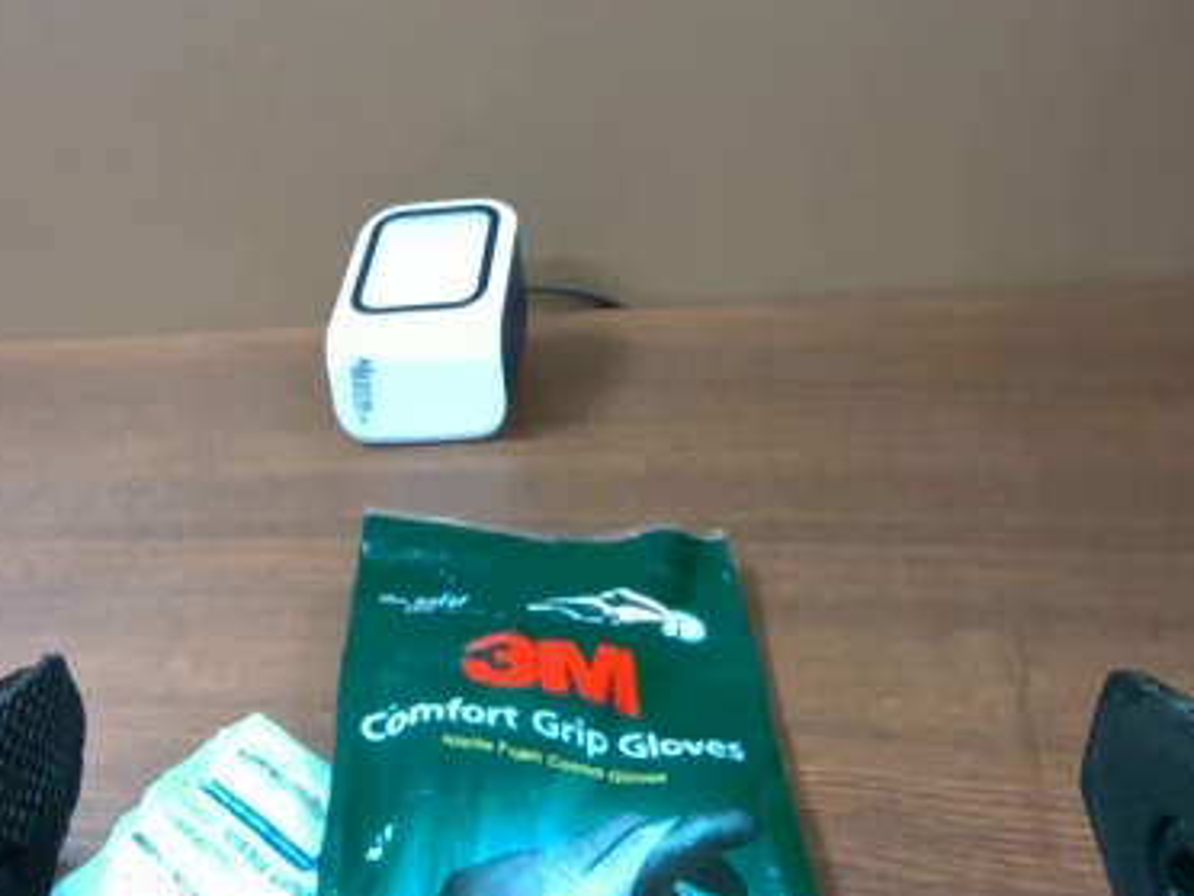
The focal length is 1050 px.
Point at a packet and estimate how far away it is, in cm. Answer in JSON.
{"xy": [563, 778], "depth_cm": 28.0}
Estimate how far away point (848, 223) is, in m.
0.603
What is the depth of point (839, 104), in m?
0.573
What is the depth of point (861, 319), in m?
0.589
